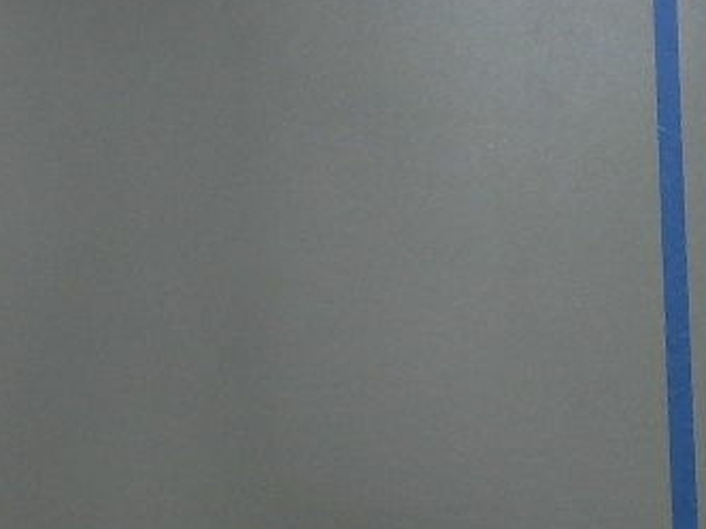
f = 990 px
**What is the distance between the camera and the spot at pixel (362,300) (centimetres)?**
40.7 cm

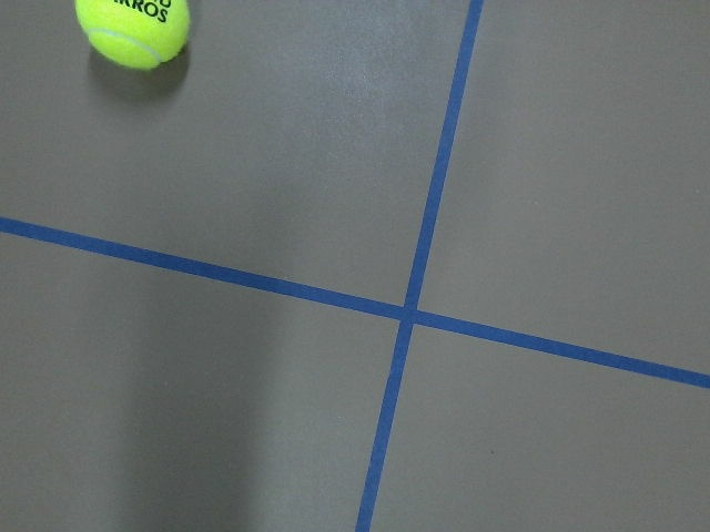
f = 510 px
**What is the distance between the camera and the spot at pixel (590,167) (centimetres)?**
39.4 cm

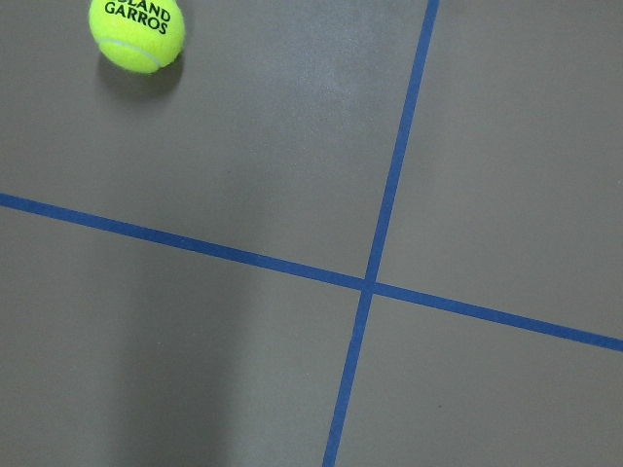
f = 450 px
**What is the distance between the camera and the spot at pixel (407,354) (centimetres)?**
38.2 cm

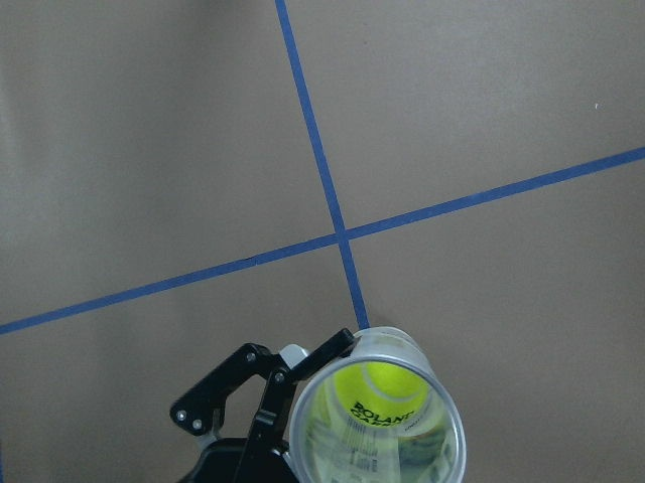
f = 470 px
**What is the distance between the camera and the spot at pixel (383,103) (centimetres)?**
45.6 cm

